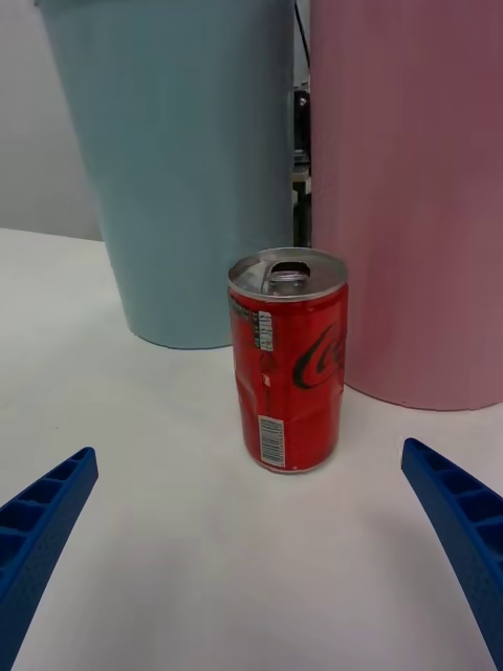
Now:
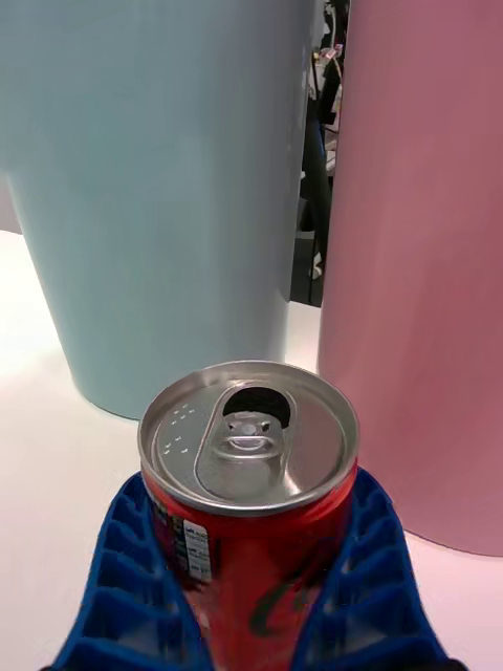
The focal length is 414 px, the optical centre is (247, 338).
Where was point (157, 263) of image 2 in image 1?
[192, 216]
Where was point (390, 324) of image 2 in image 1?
[345, 236]
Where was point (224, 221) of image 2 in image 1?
[237, 185]
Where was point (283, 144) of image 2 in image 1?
[275, 131]
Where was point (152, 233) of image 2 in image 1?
[189, 193]
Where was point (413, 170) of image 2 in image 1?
[346, 132]
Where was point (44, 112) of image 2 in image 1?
[121, 116]
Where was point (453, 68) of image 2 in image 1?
[357, 72]
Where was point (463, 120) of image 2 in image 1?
[366, 100]
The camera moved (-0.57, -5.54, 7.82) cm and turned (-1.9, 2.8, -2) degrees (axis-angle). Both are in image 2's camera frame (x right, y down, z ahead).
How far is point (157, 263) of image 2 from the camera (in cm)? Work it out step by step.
Same point in image 1: (192, 216)
Lens distortion: small
Without the rotation = (192, 216) rotated by (1.9, -2.8, 2) degrees = (175, 198)
Disparity in y = 198 - 263 = -65 px
Pixels from centre = 198 - 338 = -140 px
Depth = (focal length × move down - pixels from centre × move ahead) / disparity = (414 × (-5.54) - (-140) × 7.82) / (-65) = (-2293.56 - (-1094.8)) / (-65) = -1198.76 / (-65) = 18.4 cm
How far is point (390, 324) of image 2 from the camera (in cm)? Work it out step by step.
Same point in image 1: (345, 236)
Lens distortion: small
Without the rotation = (345, 236) rotated by (1.9, -2.8, 2) degrees = (328, 226)
Disparity in y = 226 - 324 = -98 px
Pixels from centre = 226 - 338 = -112 px
Depth = (focal length × move down - pixels from centre × move ahead) / disparity = (414 × (-5.54) - (-112) × 7.82) / (-98) = (-2293.56 - (-875.84)) / (-98) = -1417.72 / (-98) = 14.5 cm
